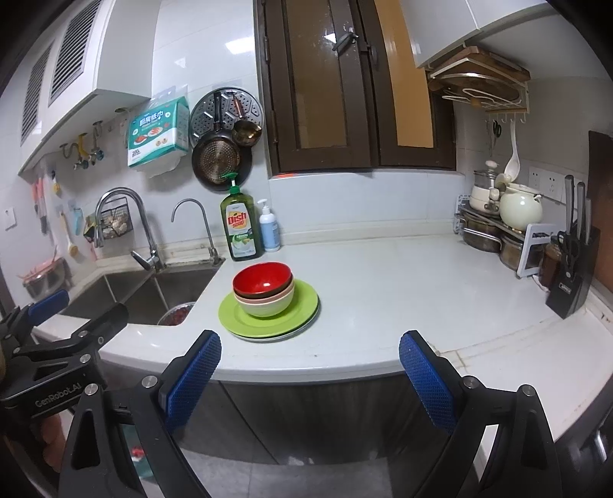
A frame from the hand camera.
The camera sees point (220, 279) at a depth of 674 millimetres.
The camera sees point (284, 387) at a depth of 387 millimetres.
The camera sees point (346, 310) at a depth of 492 millimetres.
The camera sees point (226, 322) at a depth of 452 millimetres.
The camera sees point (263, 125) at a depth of 680 millimetres.
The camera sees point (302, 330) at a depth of 448 millimetres.
